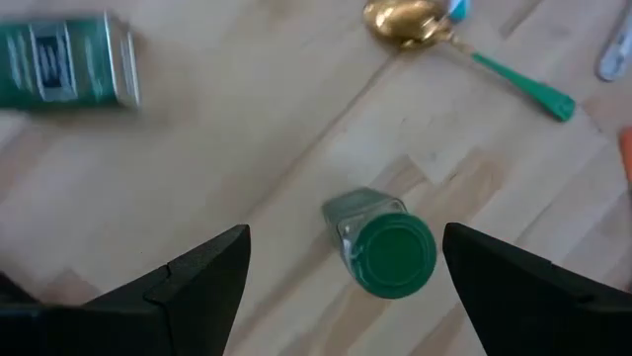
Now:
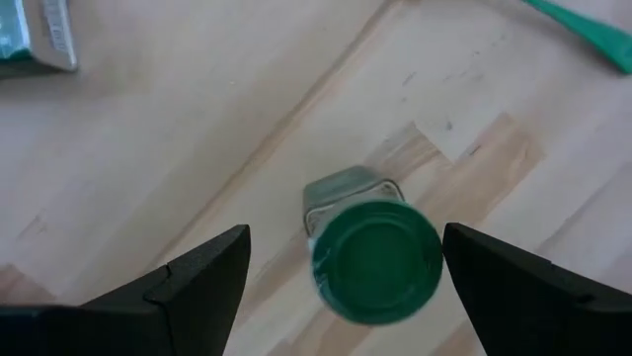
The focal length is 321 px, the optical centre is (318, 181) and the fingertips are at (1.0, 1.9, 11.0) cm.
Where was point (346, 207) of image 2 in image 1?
[373, 218]
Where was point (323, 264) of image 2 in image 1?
[358, 256]
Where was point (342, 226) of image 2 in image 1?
[370, 231]
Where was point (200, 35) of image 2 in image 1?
[242, 80]
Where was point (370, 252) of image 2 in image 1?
[390, 248]
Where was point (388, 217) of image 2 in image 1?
[402, 224]
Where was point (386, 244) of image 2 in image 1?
[401, 242]
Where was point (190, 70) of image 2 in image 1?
[232, 107]
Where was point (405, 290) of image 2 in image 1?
[413, 273]
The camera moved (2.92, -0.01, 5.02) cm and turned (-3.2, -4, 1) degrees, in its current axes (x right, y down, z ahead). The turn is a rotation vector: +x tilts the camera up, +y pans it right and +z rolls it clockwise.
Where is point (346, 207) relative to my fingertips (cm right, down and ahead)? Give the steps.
Match in image 1: (373, 218)
Lens distortion: small
Without the rotation = (373, 218) rotated by (3.2, 4, -1) degrees = (397, 199)
Shift in x = 397 − 346 = 51 px
Pixels from centre = 397 − 318 = 79 px
Depth = (focal length × move right − pixels from centre × move ahead) ÷ shift = (321 × 2.92 − 79 × 5.02) ÷ 51 = (937.32 − 396.58) ÷ 51 = 540.74 ÷ 51 = 10.6 cm
Right of the camera = (x − centre x) × depth ÷ focal length = (346 − 318) × 10.6 ÷ 321 = 0.9 cm
Down from the camera = (y − centre y) × depth ÷ focal length = (207 − 181) × 10.6 ÷ 321 = 0.9 cm
From the fingertips = (right, down, depth) − fingertips = (0.9, 0.9, 10.6) − (1.0, 1.9, 11.0) = (-0.1, -1.0, -0.4) cm
Between the fingers? maybe
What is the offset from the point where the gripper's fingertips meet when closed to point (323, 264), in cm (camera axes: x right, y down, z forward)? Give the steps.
Match in image 1: (358, 256)
Lens distortion: small
Without the rotation = (358, 256) rotated by (3.2, 4, -1) degrees = (382, 237)
Shift in x = 382 − 323 = 59 px
Pixels from centre = 382 − 318 = 64 px
Depth = (focal length × move right − pixels from centre × move ahead) ÷ shift = (321 × 2.92 − 64 × 5.02) ÷ 59 = (937.32 − 321.28) ÷ 59 = 616.04 ÷ 59 = 10.4 cm
Right of the camera = (x − centre x) × depth ÷ focal length = (323 − 318) × 10.4 ÷ 321 = 0.2 cm
Down from the camera = (y − centre y) × depth ÷ focal length = (264 − 181) × 10.4 ÷ 321 = 2.7 cm
From the fingertips = (right, down, depth) − fingertips = (0.2, 2.7, 10.4) − (1.0, 1.9, 11.0) = (-0.8, 0.8, -0.6) cm
Between the fingers? yes
